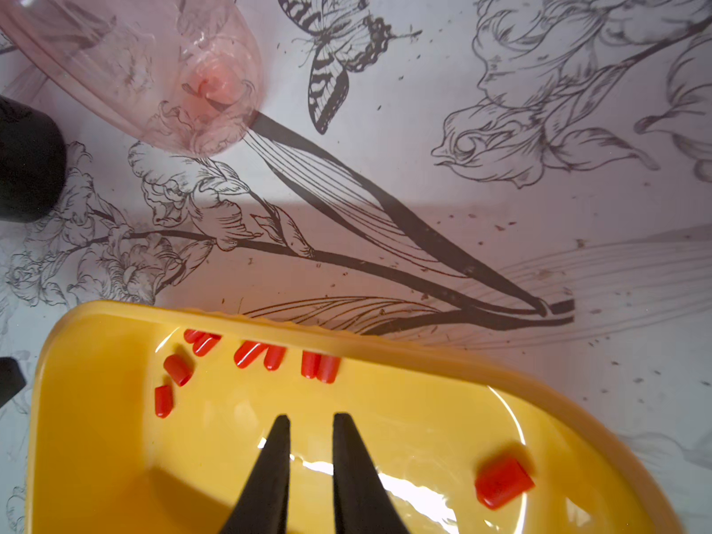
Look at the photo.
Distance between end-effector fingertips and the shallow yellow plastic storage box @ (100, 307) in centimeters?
approx 11 cm
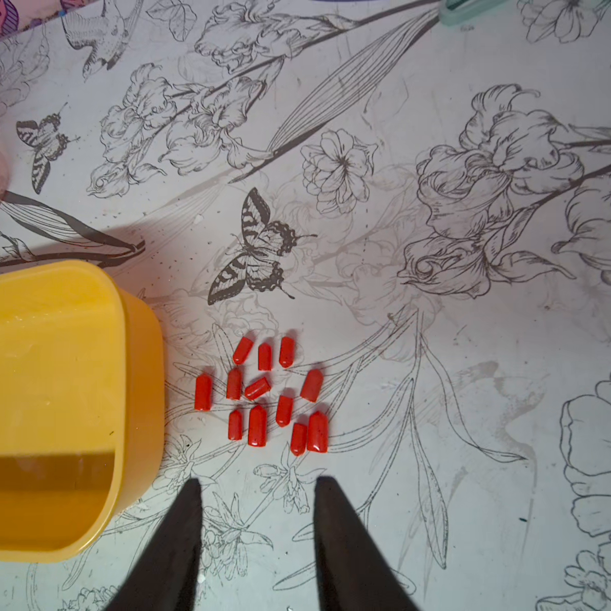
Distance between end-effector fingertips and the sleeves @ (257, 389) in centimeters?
approx 14 cm
